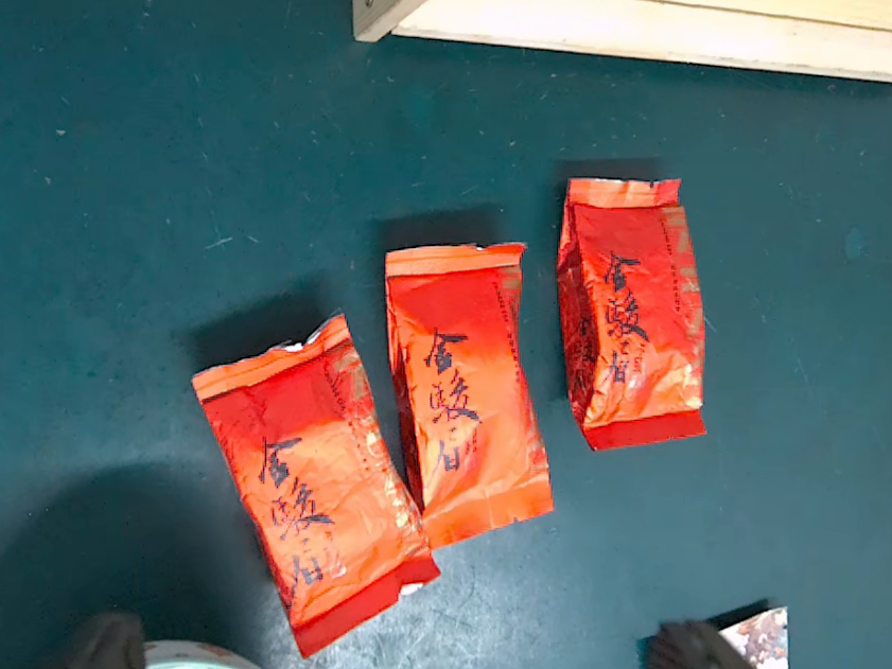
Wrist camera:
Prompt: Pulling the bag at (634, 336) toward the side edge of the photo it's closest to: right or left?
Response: right

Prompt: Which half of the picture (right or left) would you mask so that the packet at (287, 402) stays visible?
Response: right

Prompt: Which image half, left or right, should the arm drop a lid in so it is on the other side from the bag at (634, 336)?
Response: left

